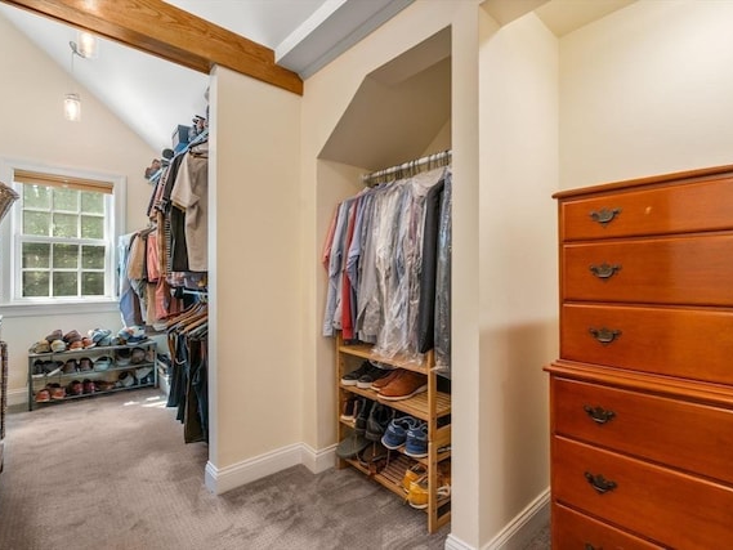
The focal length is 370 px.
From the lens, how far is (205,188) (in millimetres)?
2092

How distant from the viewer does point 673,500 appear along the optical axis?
3.09ft

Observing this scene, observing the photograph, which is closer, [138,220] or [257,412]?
[257,412]

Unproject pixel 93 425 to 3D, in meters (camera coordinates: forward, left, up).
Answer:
(2.88, 2.09, -1.16)

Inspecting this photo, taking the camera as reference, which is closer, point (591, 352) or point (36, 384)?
point (591, 352)

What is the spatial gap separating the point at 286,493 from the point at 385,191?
163 centimetres

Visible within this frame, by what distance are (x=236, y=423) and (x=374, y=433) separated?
738mm

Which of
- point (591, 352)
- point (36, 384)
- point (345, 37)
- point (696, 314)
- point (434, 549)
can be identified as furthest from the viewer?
point (36, 384)

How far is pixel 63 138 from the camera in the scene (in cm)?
358

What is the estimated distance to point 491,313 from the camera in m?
1.38

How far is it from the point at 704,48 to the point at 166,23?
2282 millimetres

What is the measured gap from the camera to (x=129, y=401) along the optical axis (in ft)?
11.2

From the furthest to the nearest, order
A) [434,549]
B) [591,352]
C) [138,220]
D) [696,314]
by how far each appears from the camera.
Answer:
1. [138,220]
2. [434,549]
3. [591,352]
4. [696,314]

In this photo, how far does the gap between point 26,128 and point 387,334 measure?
390 cm

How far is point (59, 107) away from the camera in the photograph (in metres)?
3.54

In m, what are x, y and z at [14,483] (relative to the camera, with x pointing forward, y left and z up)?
(2.06, 1.92, -1.14)

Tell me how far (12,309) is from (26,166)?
1.30 m

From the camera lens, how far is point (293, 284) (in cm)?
221

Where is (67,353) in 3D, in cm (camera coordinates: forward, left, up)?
(343, 272, -72)

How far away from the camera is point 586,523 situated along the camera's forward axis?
1099 millimetres

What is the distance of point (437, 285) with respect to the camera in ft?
5.05

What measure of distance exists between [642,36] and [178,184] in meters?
2.33

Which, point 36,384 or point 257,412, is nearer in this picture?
point 257,412
